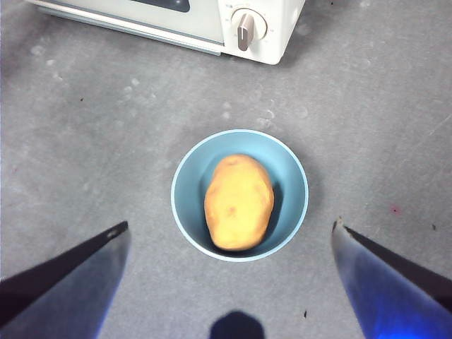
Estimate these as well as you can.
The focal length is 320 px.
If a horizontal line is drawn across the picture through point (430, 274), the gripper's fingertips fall above it.
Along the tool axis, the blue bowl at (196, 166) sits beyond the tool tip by 17.6 cm.
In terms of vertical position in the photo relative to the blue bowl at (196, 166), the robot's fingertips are further down.
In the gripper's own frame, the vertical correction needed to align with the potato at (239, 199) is 5.2 cm down.
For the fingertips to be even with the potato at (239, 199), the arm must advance 13.1 cm.
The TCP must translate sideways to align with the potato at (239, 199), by 0.7 cm right.
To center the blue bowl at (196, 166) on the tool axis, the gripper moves 3.4 cm left and 3.8 cm down.
